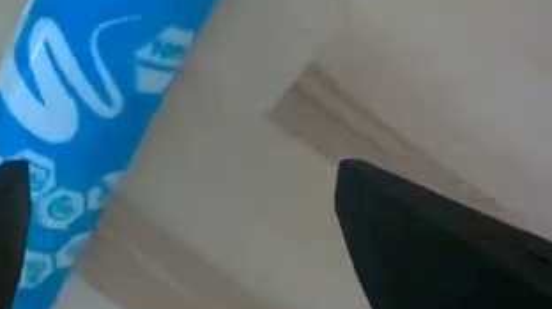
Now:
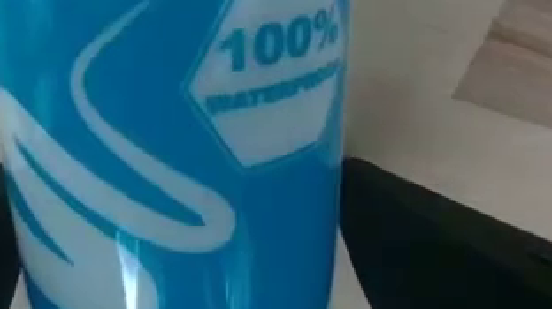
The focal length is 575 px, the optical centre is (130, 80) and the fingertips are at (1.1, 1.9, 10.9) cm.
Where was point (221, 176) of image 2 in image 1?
[128, 91]
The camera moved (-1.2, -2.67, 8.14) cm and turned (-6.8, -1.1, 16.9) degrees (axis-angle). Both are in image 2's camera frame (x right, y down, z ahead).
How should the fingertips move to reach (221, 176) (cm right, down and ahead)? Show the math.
Same point in image 1: (128, 91)
Lens distortion: small
Corrected for the turn = (128, 91) rotated by (6.8, 1.1, -16.9) degrees = (132, 22)
Disparity in y = 22 − 176 = -154 px
Pixels from centre = 22 − 80 = -58 px
Depth = (focal length × move down − pixels from centre × move ahead) ÷ disparity = (575 × (-2.67) − (-58) × 8.14) ÷ (-154) = (-1535.25 − (-472.12)) ÷ (-154) = -1063.13 ÷ (-154) = 6.9 cm
Right of the camera = (x − centre x) × depth ÷ focal length = (221 − 130) × 6.9 ÷ 575 = 1.1 cm
Down from the camera = (y − centre y) × depth ÷ focal length = (176 − 80) × 6.9 ÷ 575 = 1.2 cm
Offset = (right, down, depth) − fingertips = (1.1, 1.2, 6.9) − (1.1, 1.9, 10.9) = (0.0, -0.7, -4.0) cm
Between the fingers? no
